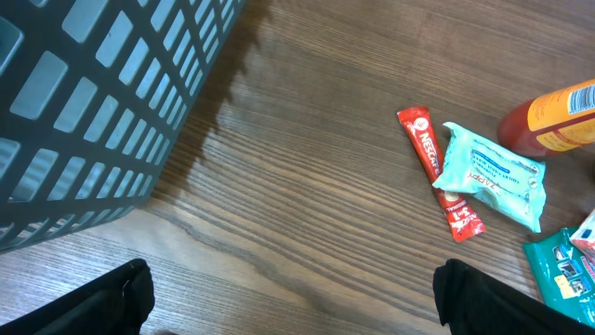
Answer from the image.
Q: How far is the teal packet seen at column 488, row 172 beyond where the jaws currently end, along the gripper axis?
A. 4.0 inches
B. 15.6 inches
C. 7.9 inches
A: C. 7.9 inches
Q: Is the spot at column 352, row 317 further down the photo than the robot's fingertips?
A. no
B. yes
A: B. yes
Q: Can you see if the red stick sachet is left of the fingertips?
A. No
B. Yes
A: A. No
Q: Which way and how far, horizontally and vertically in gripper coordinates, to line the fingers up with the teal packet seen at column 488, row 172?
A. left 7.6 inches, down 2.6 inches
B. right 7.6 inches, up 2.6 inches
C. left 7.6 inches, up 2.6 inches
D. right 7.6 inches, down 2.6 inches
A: D. right 7.6 inches, down 2.6 inches
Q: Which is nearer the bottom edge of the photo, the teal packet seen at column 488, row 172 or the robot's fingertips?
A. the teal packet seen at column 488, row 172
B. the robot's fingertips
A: B. the robot's fingertips
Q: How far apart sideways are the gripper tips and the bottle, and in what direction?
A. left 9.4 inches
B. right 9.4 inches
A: B. right 9.4 inches
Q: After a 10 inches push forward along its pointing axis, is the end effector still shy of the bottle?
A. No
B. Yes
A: A. No
